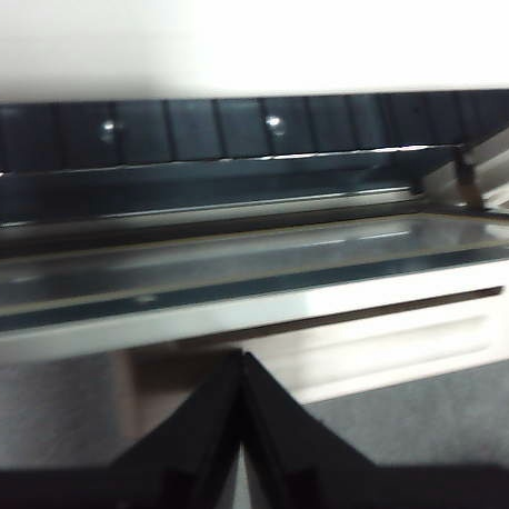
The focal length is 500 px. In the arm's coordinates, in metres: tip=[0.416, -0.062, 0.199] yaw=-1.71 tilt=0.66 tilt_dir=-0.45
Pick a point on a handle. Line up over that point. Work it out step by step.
Handle: pixel (167, 380)
Spot straight below the gripper: (168, 399)
Error right in the picture ≈ -0.014 m
Error up in the picture ≈ 0.004 m
Picture right, in the arm's axes = (cos(yaw), sin(yaw)) = (cos(-1.71), sin(-1.71)) = (-0.139, -0.990)
Picture up, in the arm's axes = (-sin(yaw), cos(yaw)) = (0.990, -0.139)
Move = error right × picture right + error up × picture up = -0.014 × (-0.139, -0.990) + 0.004 × (0.990, -0.139) = (0.006, 0.013) m
New position = tip + move = (0.416, -0.062) + (0.006, 0.013) = (0.422, -0.049) m
Length of the move = √(0.006² + 0.013²) = 0.014 m
Lined up before moving (within 0.02 m)? 0.014 < 0.02, so yes
